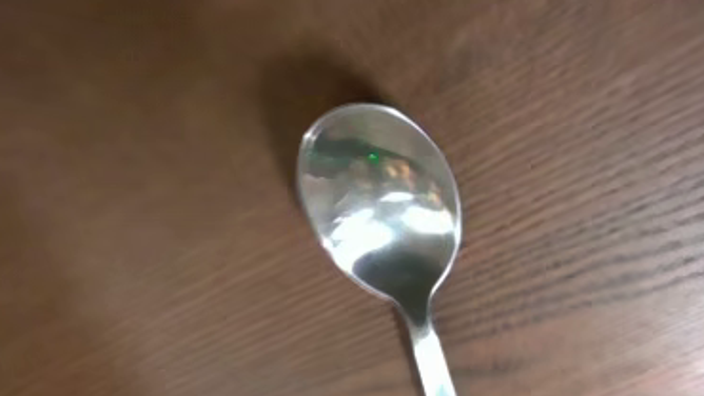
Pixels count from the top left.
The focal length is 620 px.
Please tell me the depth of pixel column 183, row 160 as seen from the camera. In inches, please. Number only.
7.3

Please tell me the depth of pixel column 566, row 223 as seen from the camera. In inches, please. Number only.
7.1

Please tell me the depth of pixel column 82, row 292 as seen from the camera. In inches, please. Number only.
7.9

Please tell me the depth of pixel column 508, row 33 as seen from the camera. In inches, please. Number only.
6.6

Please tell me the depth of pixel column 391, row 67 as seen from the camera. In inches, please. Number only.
6.8

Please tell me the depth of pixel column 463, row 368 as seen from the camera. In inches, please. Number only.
7.7

